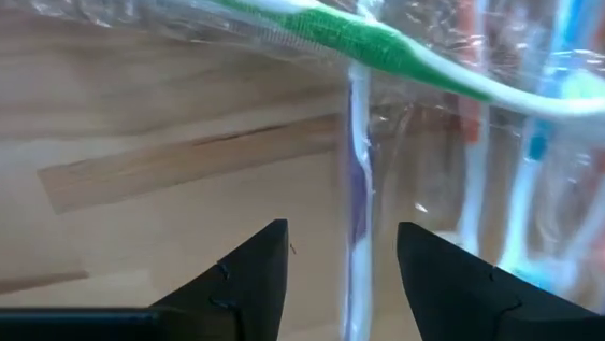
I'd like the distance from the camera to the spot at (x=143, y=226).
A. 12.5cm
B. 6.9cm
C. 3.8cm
A.

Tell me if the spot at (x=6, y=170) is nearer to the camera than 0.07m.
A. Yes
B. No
B.

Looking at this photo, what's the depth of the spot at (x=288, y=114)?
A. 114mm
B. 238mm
A.

